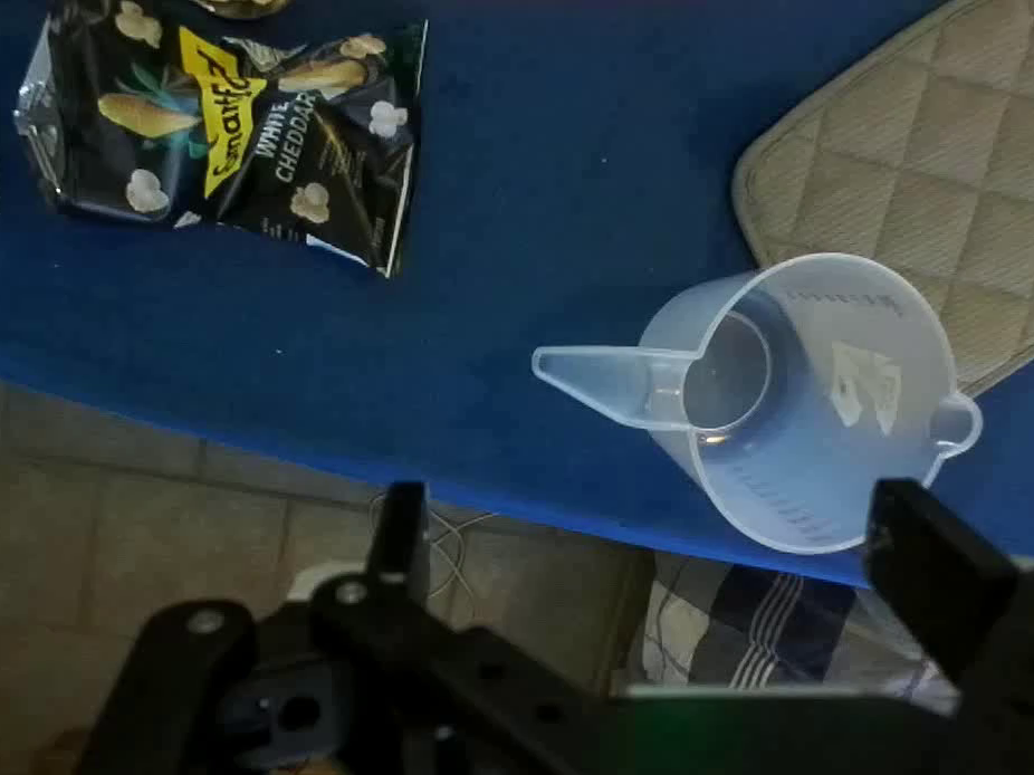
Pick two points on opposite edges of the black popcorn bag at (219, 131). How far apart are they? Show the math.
True span ~ 18.2 cm
Endpoints: (16, 112), (414, 151)
Span in the image = sqrt((414 - 16)**2 + (151 - 112)**2) = 400 px
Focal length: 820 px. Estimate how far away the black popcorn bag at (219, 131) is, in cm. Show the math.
Depth = focal length * true span / span in the image = 820 * 18.2 / 400 = 37.3 cm
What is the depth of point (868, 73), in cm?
45.4
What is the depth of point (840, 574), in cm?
51.2
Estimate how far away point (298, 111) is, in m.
0.38
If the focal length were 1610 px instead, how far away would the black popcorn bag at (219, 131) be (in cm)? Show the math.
Depth = focal length * true span / span in the image = 1610 * 18.2 / 400 = 73.3 cm
